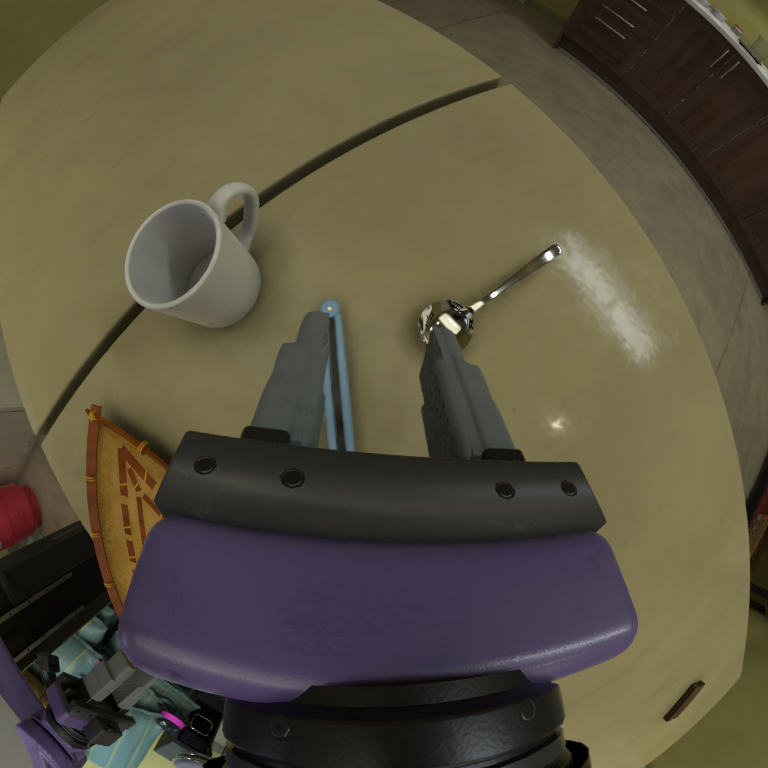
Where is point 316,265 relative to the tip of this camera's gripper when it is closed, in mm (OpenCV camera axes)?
(-55, -86, 124)

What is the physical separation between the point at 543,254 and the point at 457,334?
12.3 cm

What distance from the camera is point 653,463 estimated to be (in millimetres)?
292

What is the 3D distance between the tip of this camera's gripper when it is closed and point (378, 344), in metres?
0.127

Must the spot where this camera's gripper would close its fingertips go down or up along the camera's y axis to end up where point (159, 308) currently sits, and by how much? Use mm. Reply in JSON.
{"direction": "up", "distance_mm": 31}

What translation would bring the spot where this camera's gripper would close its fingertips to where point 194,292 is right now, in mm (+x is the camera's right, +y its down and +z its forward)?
(-113, -39, 27)

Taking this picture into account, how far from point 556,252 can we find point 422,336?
0.543 ft

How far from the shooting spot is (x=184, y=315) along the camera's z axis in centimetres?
20.4

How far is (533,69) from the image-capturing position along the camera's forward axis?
3.725 feet

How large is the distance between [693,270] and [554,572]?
2051mm

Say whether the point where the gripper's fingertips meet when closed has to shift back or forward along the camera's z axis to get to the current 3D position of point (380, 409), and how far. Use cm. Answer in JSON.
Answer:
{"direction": "forward", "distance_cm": 12.6}

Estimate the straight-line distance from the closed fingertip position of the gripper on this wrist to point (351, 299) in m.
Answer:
0.139

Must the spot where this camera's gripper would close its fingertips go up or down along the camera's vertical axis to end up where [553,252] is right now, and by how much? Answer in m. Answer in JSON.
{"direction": "up", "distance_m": 0.111}

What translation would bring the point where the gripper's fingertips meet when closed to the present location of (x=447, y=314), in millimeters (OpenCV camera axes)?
(57, -41, 124)

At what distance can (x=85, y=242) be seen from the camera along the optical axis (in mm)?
264

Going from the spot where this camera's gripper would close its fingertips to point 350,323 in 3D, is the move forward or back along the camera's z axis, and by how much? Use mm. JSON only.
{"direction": "forward", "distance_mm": 125}

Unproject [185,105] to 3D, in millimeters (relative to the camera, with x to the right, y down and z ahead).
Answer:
(-251, -352, 269)

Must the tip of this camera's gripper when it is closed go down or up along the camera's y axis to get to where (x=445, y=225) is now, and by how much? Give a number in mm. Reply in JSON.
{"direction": "up", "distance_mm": 128}

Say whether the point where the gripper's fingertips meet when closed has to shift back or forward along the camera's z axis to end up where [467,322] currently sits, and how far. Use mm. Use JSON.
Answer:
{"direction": "forward", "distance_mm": 121}

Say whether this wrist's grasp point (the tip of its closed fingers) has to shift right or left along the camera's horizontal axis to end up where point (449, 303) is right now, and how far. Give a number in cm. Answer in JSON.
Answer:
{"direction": "right", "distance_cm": 5.8}
